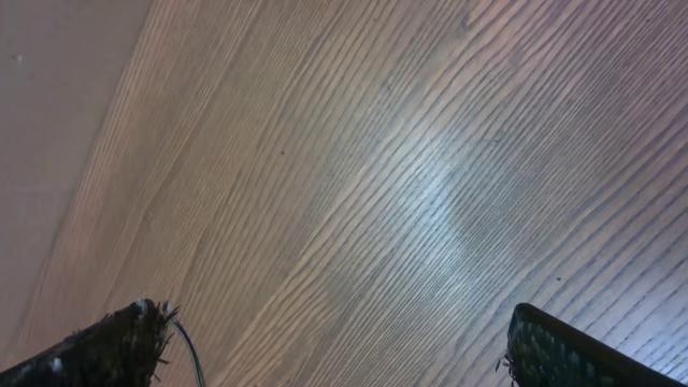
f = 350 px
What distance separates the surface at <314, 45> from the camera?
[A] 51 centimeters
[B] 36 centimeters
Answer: [B] 36 centimeters
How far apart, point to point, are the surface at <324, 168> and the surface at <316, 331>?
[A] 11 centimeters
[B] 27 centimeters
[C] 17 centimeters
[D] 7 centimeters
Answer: [C] 17 centimeters
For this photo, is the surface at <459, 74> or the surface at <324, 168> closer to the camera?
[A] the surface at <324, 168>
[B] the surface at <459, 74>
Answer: [B] the surface at <459, 74>
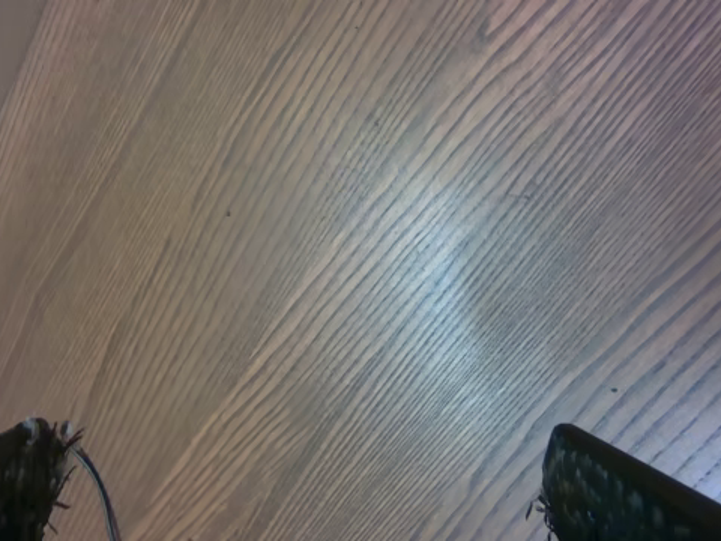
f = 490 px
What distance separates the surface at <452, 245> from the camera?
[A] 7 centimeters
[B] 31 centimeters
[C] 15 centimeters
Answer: [B] 31 centimeters
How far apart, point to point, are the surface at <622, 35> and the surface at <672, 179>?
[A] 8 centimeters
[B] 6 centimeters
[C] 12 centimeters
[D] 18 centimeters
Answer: [A] 8 centimeters
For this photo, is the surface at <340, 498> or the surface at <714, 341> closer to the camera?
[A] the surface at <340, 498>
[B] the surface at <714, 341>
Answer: [B] the surface at <714, 341>
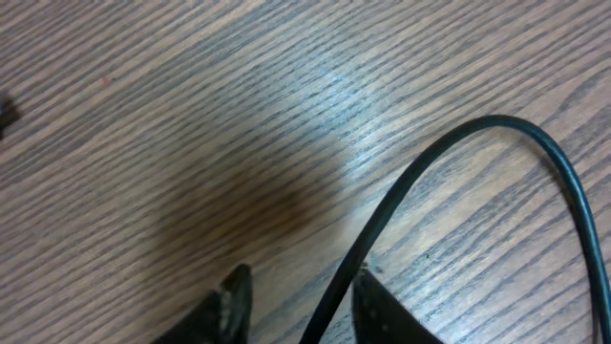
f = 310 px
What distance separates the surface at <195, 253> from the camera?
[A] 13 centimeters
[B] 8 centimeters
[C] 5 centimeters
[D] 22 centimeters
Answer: [A] 13 centimeters
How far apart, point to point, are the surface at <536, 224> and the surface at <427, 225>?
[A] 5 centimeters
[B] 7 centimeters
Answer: [A] 5 centimeters
